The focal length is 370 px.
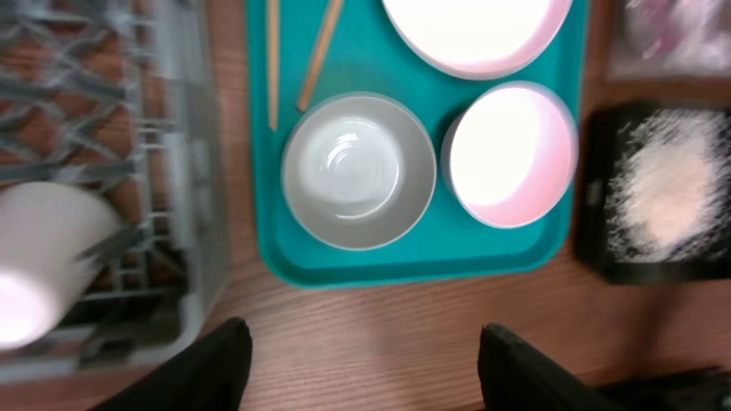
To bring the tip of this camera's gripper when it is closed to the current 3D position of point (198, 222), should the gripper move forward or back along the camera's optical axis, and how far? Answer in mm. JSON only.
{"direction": "forward", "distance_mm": 135}

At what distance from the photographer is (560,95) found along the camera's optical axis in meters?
0.363

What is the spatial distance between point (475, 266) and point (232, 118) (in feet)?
0.861

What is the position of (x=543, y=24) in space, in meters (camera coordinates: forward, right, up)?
(0.336, 0.161, 0.167)

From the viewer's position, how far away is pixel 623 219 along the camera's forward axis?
410 mm

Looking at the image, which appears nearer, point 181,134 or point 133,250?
point 181,134

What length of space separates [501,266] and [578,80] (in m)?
0.194

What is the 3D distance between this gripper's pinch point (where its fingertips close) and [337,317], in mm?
269

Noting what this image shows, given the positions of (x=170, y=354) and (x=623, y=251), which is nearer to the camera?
(x=170, y=354)

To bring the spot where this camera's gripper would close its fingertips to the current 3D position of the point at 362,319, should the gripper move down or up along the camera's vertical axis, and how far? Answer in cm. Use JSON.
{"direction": "down", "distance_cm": 7.5}

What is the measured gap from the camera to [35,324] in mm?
199

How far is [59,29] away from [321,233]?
0.769ft

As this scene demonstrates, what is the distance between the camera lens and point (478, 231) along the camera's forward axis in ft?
1.215

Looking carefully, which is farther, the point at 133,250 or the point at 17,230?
the point at 133,250

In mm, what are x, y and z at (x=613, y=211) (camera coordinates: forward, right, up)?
(405, 272, -6)

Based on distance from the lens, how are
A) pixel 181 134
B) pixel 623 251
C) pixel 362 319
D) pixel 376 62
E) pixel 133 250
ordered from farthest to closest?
1. pixel 623 251
2. pixel 362 319
3. pixel 376 62
4. pixel 133 250
5. pixel 181 134

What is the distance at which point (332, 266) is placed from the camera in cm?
34.0

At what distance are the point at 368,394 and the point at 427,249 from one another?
0.524ft

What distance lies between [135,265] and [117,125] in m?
0.109

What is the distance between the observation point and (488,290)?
15.25 inches

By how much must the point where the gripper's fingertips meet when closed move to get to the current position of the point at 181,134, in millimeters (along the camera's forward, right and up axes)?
(111, -103, 74)

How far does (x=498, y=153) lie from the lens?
0.340 metres

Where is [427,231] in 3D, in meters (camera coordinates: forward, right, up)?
(0.357, 0.059, -0.024)

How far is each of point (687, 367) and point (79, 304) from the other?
0.678 metres

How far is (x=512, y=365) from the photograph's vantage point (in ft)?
0.249

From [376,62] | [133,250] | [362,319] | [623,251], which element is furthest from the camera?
[623,251]

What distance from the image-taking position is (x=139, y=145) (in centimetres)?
27.9
